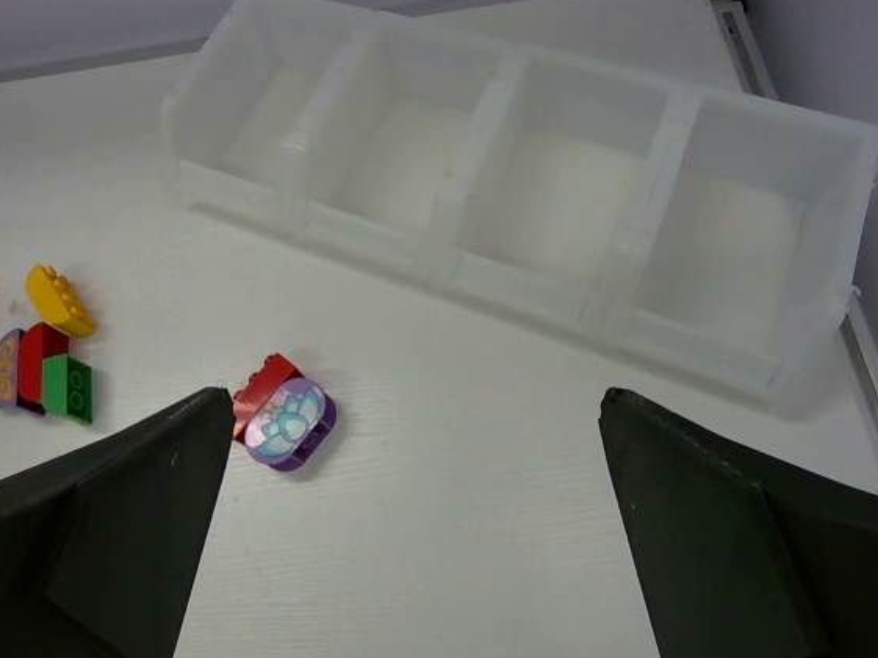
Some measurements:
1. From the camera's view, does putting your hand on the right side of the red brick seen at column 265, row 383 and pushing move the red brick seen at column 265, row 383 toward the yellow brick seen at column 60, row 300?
yes
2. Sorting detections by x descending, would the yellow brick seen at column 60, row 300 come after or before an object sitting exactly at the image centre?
after
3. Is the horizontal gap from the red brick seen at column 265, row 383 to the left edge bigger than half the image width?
no
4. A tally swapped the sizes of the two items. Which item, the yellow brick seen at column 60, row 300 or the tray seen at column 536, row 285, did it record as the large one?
the yellow brick
